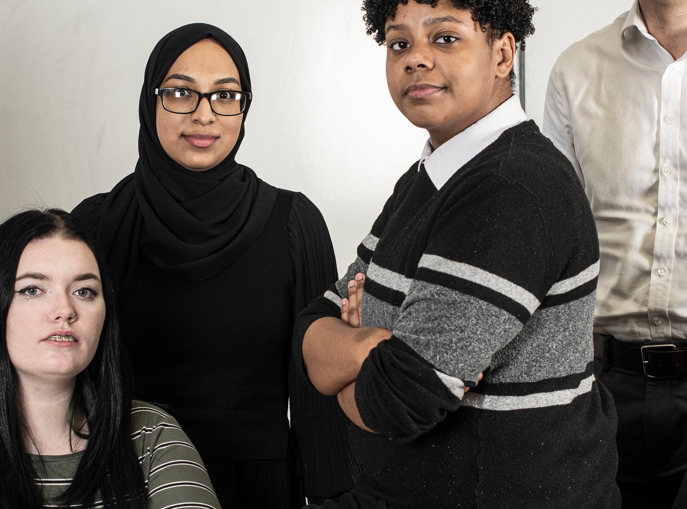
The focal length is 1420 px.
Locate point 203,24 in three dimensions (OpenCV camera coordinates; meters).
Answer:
(-0.27, -0.44, 2.75)

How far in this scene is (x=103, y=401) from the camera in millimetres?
2073

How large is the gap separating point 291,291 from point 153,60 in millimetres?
468

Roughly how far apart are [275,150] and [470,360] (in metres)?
1.86

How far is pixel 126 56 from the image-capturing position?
11.1ft

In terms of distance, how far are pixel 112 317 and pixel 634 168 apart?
938 mm

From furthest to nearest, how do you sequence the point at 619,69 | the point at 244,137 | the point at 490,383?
the point at 244,137 > the point at 619,69 > the point at 490,383

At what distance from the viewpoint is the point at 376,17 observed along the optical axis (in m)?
1.95

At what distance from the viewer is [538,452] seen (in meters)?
1.74

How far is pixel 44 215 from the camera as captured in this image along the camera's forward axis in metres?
2.14

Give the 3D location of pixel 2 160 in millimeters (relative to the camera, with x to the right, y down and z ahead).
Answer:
(-795, -217, 3328)

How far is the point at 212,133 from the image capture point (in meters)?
2.45

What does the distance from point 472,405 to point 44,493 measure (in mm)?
649

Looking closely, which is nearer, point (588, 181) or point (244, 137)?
point (588, 181)

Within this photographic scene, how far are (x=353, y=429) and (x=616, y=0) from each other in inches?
78.6

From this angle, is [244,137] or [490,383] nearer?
[490,383]

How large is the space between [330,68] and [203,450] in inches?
52.8

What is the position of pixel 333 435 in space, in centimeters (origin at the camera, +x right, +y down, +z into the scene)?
(-2, 32, 247)

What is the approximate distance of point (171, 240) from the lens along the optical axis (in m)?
2.43

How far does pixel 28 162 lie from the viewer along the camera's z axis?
334 centimetres

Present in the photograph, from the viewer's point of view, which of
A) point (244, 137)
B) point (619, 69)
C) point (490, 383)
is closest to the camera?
point (490, 383)

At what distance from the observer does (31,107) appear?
334cm

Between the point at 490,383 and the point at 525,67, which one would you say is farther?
the point at 525,67
